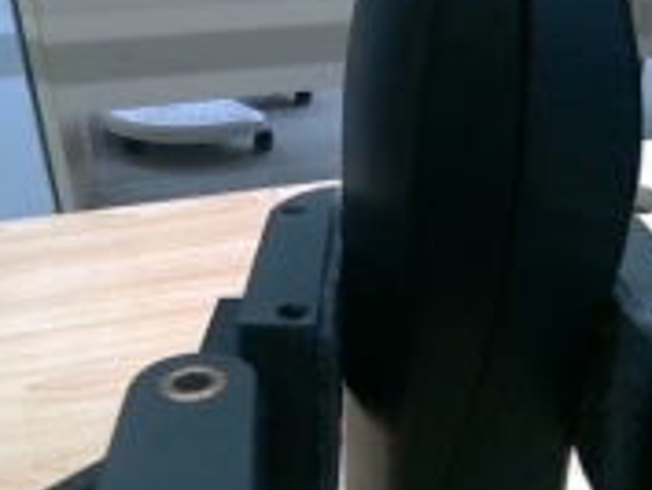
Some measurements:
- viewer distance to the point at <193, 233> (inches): 20.8
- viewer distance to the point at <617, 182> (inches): 3.0
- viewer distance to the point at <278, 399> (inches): 3.1
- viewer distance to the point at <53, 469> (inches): 13.9
